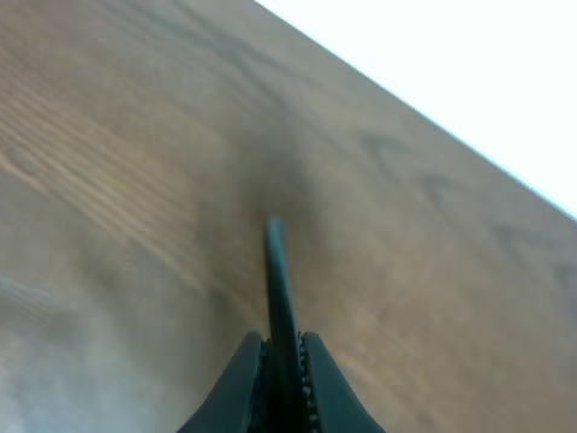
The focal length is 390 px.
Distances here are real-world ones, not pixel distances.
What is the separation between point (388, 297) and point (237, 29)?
35.6cm

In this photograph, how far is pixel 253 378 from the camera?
0.237 feet

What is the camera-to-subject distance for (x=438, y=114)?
509 millimetres

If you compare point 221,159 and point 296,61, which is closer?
point 221,159

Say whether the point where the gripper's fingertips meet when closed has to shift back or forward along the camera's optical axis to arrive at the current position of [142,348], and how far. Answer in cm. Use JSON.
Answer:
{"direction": "forward", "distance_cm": 20.6}

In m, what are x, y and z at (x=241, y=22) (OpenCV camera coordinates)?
(-0.058, -0.238, 0.476)

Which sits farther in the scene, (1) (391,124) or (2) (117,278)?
(1) (391,124)

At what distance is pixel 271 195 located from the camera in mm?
394

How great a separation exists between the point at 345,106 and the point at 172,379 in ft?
1.16

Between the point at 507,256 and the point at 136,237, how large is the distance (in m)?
0.42

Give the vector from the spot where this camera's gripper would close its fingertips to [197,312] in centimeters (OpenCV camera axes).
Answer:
(-7.4, 4.6, 23.0)

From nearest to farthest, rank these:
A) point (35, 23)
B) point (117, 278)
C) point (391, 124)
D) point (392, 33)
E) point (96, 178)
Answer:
point (117, 278)
point (96, 178)
point (35, 23)
point (392, 33)
point (391, 124)

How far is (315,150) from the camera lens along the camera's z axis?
435 millimetres

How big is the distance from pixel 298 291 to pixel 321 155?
15.8 centimetres

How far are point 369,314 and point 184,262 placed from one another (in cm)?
18.2

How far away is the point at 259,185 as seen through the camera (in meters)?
0.39

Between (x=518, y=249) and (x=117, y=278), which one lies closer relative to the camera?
(x=117, y=278)

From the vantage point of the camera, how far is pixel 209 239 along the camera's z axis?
35.4 centimetres

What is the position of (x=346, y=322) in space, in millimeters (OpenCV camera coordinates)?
(55, 100, 367)

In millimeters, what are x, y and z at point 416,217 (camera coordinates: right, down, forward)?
(146, 1, 446)

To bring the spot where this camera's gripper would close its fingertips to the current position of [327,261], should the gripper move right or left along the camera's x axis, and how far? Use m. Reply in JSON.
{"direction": "right", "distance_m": 0.040}

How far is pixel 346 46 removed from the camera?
48.9 centimetres

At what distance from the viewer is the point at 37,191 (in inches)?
12.61

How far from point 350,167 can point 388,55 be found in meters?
0.15

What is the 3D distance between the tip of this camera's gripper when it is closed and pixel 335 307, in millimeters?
283

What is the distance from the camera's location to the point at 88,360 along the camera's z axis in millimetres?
286

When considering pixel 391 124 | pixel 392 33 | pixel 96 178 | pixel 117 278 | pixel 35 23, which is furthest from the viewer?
pixel 391 124
